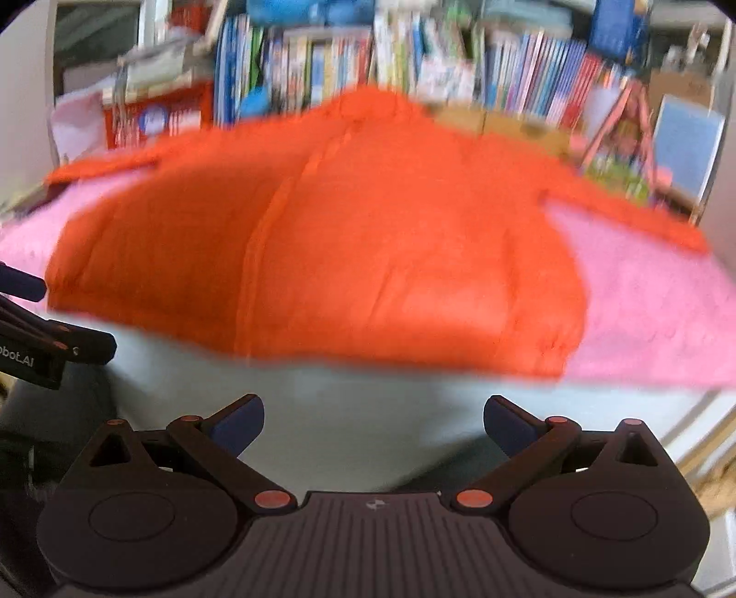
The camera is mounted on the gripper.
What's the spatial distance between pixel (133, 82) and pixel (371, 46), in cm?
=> 59.7 cm
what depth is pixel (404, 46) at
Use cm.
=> 61.6 cm
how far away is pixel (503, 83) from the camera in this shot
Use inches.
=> 23.8 in
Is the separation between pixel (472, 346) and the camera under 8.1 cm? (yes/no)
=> no
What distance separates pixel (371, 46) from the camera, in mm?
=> 598 mm
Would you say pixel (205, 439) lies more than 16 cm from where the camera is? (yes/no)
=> no
